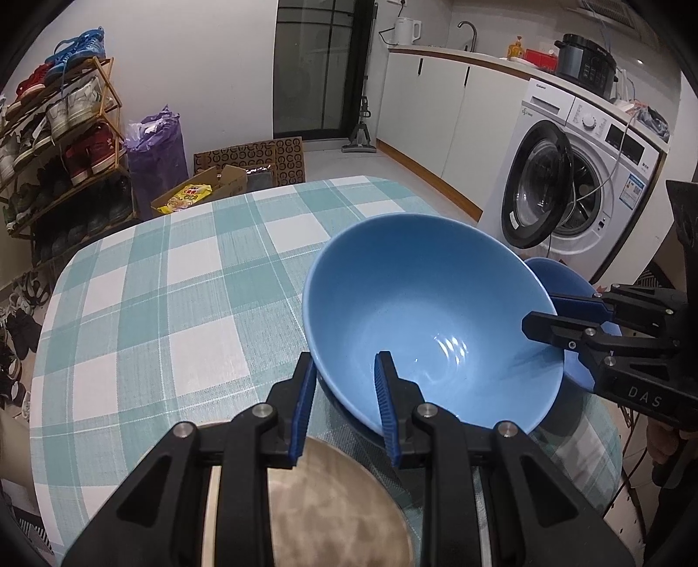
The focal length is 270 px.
### is the checked tabletop at x=174, y=270 more distant from the lens than the spot at x=419, y=132
True or false?
false

### Now find how far the tan plate at x=331, y=501 is from the checked tabletop at x=174, y=270. Measure in centimetres.
31.6 cm

### Is the tan plate at x=331, y=501 or the spot at x=213, y=322 the nearer one?
the tan plate at x=331, y=501

### i need the depth for the spot at x=343, y=473
Measure in centimetres.
15.4 cm

### Now find how far the spot at x=417, y=72 is from the spot at x=213, y=322. Measure in centimetres.
181.6 cm

### What's the z-distance of the spot at x=159, y=420 from the camera in centimetres?
17.5 cm

